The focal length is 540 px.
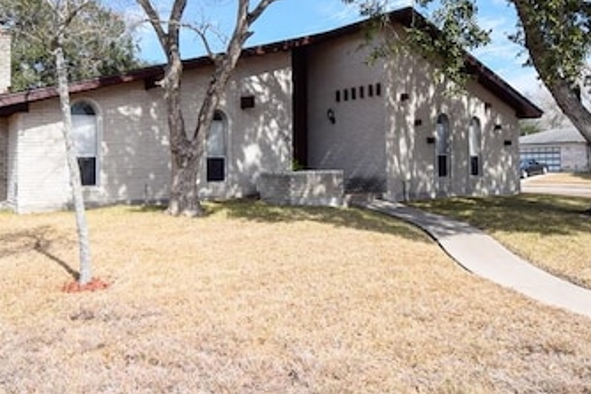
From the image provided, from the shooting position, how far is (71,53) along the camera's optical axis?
10.5m

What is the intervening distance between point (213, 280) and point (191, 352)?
232 cm

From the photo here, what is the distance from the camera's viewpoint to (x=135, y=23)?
10.4 m

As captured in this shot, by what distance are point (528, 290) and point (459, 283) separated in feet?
2.64

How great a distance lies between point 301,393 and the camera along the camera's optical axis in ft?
13.1

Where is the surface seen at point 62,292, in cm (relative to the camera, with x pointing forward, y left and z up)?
(649, 272, -110)

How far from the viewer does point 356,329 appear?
17.2 ft

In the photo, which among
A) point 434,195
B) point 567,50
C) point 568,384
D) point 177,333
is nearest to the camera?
point 568,384

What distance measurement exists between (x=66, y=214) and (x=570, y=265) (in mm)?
10562

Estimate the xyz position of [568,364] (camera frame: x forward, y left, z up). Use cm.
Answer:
(447, -219, -133)

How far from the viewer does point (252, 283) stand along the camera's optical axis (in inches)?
269

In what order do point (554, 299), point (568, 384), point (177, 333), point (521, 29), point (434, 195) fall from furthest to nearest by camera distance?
1. point (434, 195)
2. point (521, 29)
3. point (554, 299)
4. point (177, 333)
5. point (568, 384)

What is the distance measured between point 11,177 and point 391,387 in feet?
42.4

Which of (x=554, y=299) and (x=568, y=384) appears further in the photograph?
(x=554, y=299)

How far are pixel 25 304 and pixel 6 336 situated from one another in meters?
0.96

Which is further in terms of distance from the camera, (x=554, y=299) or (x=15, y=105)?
(x=15, y=105)

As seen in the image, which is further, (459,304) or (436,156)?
(436,156)

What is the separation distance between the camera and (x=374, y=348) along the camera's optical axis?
4788mm

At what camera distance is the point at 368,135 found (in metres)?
15.8

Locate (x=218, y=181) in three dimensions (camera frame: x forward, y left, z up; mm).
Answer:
(15297, 2159, 487)

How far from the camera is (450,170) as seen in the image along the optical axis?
17.2m

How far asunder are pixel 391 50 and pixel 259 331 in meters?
8.71

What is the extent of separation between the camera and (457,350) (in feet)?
15.6
